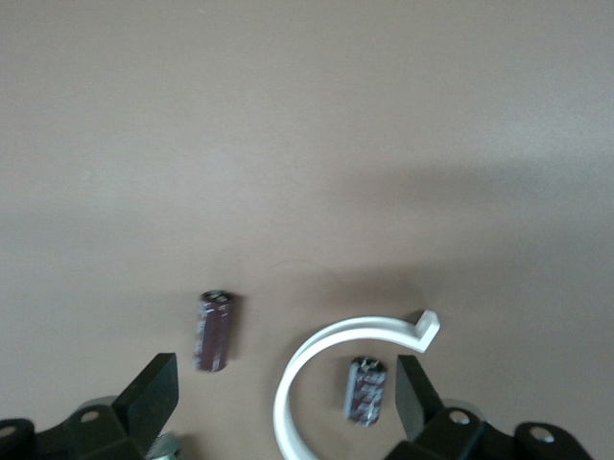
(1) Judging by the image, how wide do you think the dark brown capacitor near (216, 302) is?
Solution: Around 2.5 cm
(2) What's the overall length of the dark brown capacitor near (216, 302)?
Solution: Around 6.7 cm
(3) Depth to the dark brown capacitor near (216, 302), please.
Solution: Around 30.2 cm
(4) How far from the dark brown capacitor near (216, 302) is the curved white strip near (416, 337)?
Solution: Around 16.2 cm
